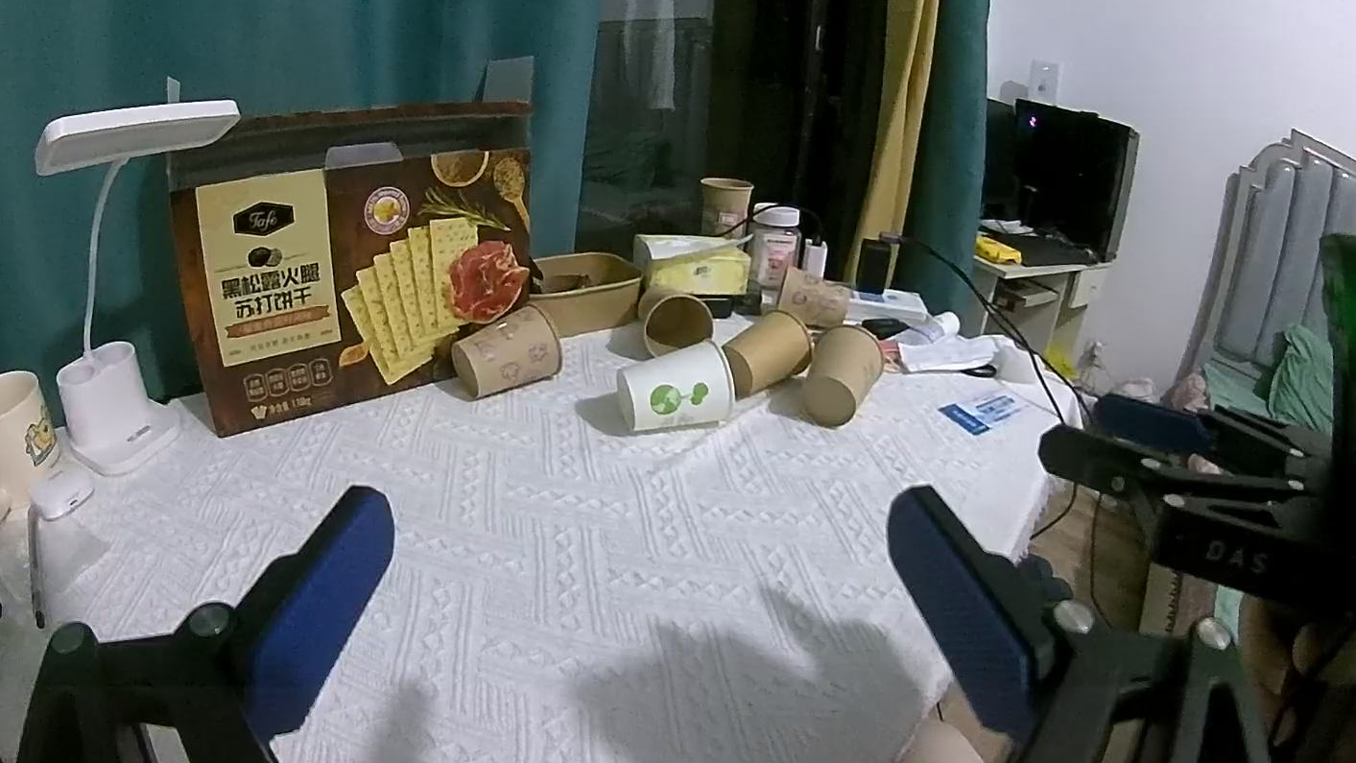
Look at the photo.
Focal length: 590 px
Between the brown paper cup at (513, 351) and the cracker box at (344, 248), which is wider in real life?
Answer: The cracker box.
Would the cracker box at (344, 248) need to be nudged right or left to be horizontally centred in the image?
Answer: Right.
Relative to the cracker box at (344, 248), how far left/right, up/down and forward/back is the brown paper cup at (513, 351), using the camera's directions?
Answer: 131 millimeters right, then 87 millimeters down, then 75 millimeters forward.
